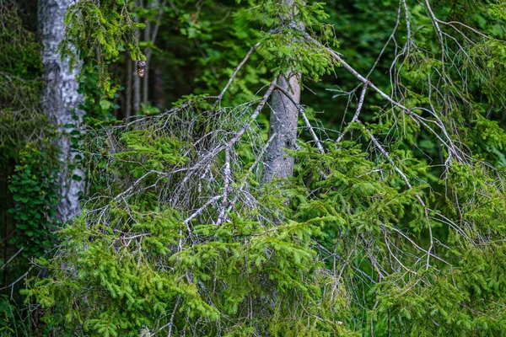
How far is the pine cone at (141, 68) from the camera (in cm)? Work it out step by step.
Edge pixels: (141, 60), (141, 77)
True size ≈ 11.2 cm
Apparent size = 77 − 60 = 17 px
Focal length ≈ 1170 px
Depth = focal length × true size ÷ apparent size = 1170 × 11.2 ÷ 17 = 770.8 cm
